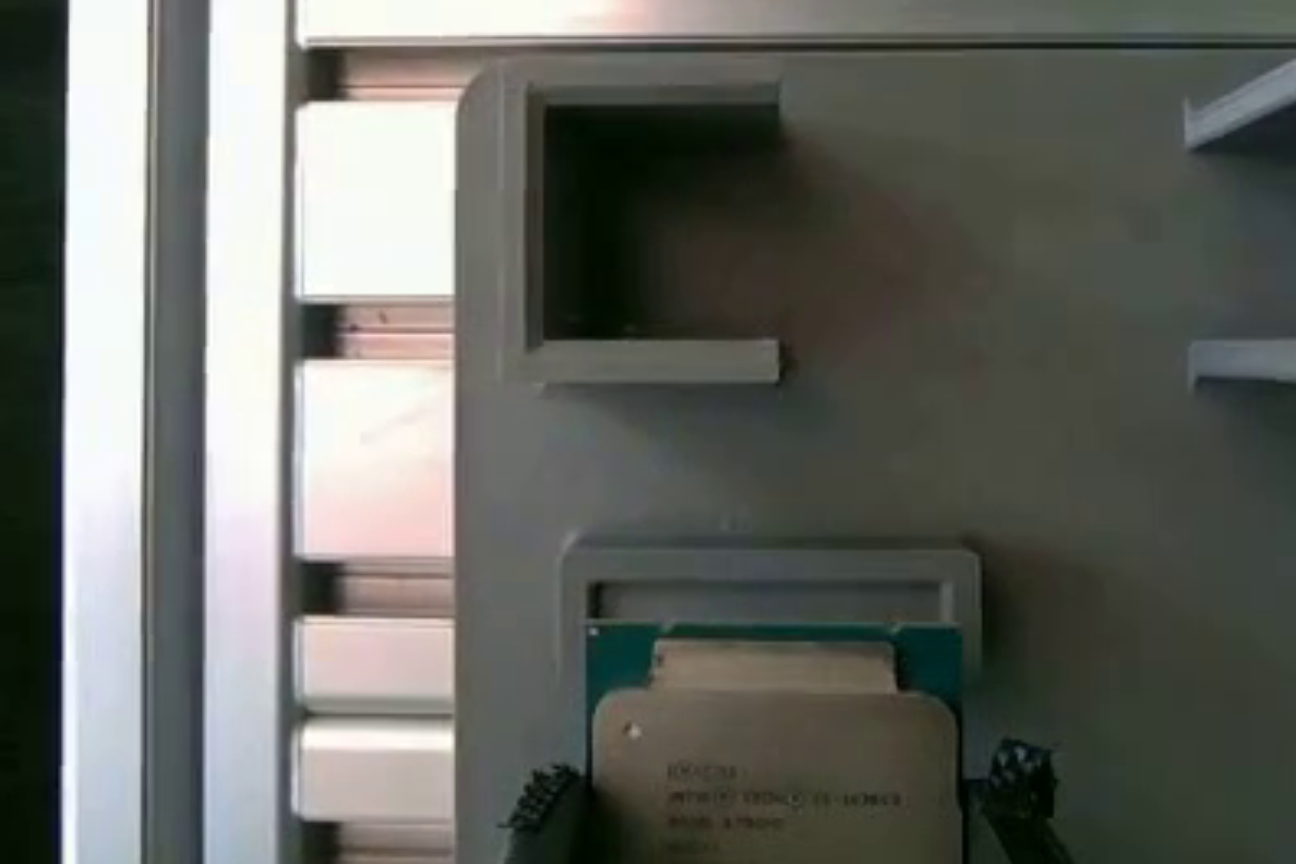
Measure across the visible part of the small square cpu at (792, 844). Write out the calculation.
Real size ≈ 4.1 cm
Opposite edges: (607, 844), (960, 844)
Apparent size = 960 − 607 = 353 px
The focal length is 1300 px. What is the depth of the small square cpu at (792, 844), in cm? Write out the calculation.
Distance from the camera = focal length × real size ÷ apparent size = 1300 × 4.1 ÷ 353 = 15.1 cm
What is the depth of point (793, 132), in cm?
19.1
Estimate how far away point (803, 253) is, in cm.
19.1
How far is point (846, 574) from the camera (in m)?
0.178
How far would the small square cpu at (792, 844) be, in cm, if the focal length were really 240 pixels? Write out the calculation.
Distance from the camera = focal length × real size ÷ apparent size = 240 × 4.1 ÷ 353 = 2.8 cm
